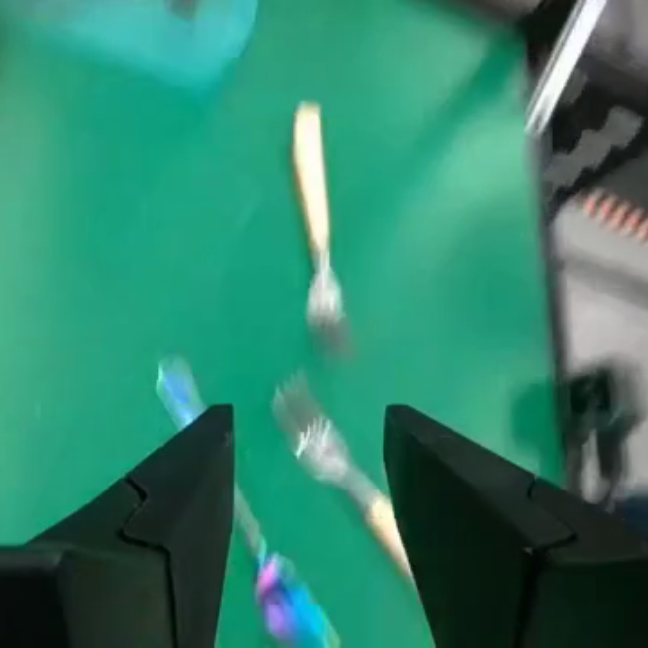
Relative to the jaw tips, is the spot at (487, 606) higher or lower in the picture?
Lower

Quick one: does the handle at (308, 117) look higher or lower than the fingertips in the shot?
Higher

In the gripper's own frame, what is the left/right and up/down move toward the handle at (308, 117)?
Right by 3.0cm; up by 5.6cm

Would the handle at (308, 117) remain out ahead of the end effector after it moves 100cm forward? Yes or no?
No

